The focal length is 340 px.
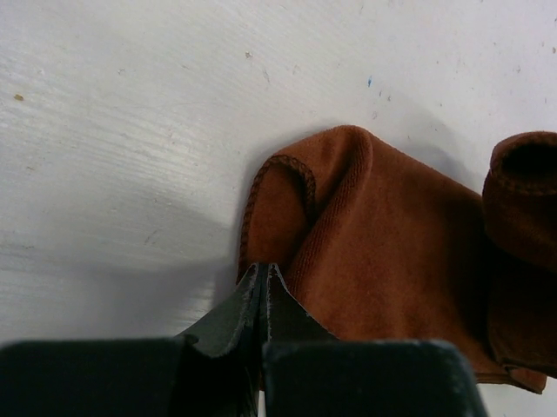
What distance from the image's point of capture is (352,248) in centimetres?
18.8

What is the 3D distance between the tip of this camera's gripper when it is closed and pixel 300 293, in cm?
2.1

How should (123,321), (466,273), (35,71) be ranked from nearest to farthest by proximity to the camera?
(35,71)
(123,321)
(466,273)

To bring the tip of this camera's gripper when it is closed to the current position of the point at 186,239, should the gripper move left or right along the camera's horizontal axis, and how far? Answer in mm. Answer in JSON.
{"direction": "left", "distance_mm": 34}

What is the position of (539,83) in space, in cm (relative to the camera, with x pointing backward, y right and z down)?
(-30.3, 23.0, -11.5)

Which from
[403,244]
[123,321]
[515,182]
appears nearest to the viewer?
[123,321]

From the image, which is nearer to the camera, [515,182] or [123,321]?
[123,321]

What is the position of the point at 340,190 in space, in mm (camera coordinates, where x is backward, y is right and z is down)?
(-167, 28, -10)

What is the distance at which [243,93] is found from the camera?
153mm

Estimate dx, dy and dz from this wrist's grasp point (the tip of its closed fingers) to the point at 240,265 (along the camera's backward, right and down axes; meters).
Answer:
(-0.009, -0.012, 0.001)

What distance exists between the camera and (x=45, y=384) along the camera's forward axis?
31 millimetres

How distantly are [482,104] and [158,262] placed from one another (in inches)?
10.13

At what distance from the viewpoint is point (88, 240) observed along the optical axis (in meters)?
0.126

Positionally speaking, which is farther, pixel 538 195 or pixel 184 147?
pixel 538 195

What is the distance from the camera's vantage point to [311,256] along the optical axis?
15.8cm

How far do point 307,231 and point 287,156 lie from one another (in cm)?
4.1

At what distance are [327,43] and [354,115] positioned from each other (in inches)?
1.57

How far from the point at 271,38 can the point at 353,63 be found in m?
0.052

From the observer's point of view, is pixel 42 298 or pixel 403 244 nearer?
pixel 42 298

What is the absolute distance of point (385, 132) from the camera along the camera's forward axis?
0.204 m

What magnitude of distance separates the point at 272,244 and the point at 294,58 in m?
0.092

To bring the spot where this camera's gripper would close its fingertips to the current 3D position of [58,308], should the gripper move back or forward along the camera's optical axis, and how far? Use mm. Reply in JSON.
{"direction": "back", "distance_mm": 26}

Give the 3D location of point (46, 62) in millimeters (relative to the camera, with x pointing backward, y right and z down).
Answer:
(-114, -81, -51)

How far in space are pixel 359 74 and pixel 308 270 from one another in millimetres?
113

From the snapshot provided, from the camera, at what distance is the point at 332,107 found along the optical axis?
18.1 centimetres

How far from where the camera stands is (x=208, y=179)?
0.148m

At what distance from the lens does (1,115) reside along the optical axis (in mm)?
109
